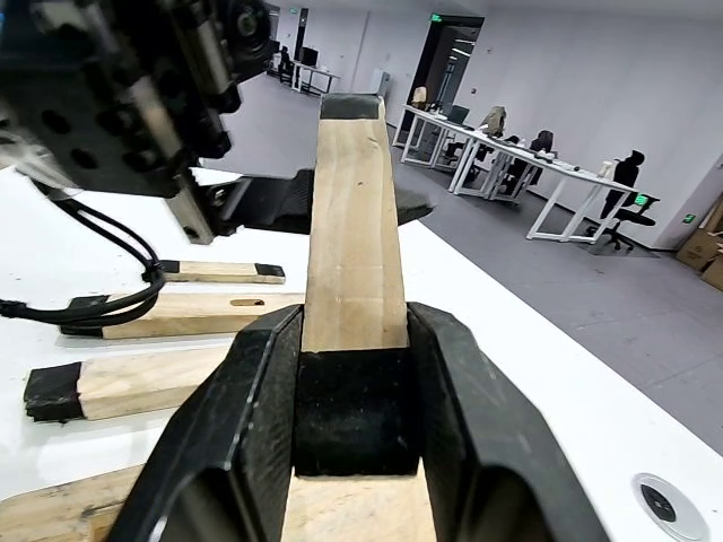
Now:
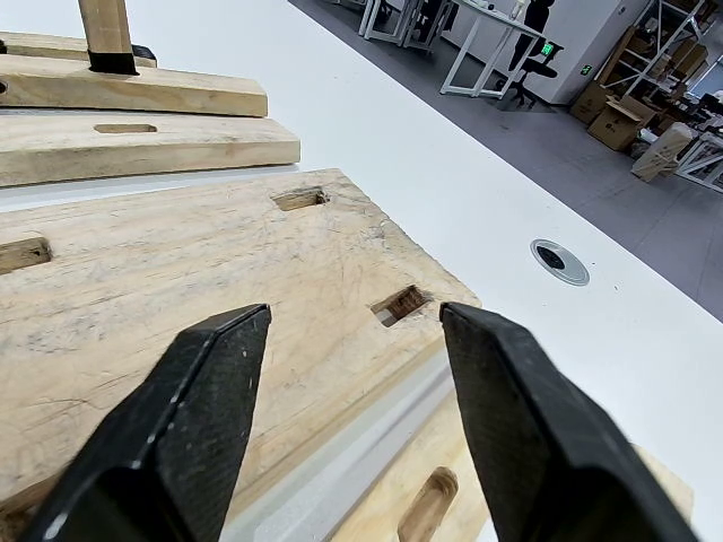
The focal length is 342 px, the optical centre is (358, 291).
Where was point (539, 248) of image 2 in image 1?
[643, 488]
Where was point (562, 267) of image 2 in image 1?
[673, 518]
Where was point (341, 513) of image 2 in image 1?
out of view
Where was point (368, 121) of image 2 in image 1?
hidden
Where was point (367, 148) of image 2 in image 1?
hidden
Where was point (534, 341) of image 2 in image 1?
on the gripper
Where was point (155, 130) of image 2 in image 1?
hidden
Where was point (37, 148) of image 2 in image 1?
[191, 380]
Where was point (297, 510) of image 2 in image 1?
out of view
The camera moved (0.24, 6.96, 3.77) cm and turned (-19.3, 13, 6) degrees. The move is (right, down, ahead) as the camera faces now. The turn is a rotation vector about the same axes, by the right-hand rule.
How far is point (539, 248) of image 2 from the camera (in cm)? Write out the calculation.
In image 1: (643, 488)
Lens distortion: small
Without the rotation = (643, 488) rotated by (19.3, -13, -6) degrees = (520, 320)
Shift in y = 320 - 248 = 72 px
Pixels from centre = 320 - 291 = 29 px
Depth = (focal length × move down - pixels from centre × move ahead) / shift = (342 × 6.96 - 29 × 3.77) / 72 = (2380.32 - 109.33) / 72 = 2270.99 / 72 = 31.5 cm
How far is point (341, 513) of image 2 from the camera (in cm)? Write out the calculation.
In image 1: out of view, so can't triangulate
Depth ≈ 12.7 cm
